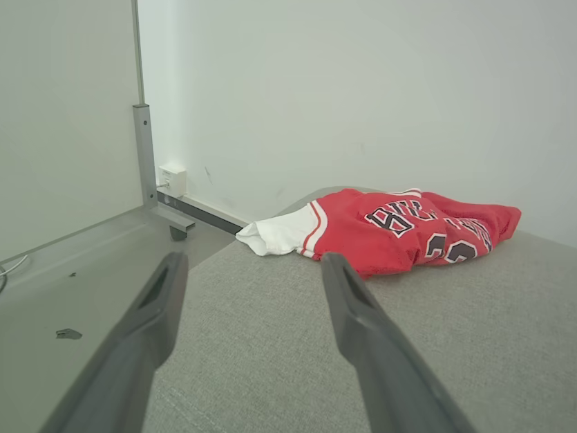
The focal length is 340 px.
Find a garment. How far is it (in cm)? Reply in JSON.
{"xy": [395, 232], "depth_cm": 32.5}
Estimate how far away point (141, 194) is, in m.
1.023
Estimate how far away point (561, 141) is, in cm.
53.8
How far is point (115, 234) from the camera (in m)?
1.076
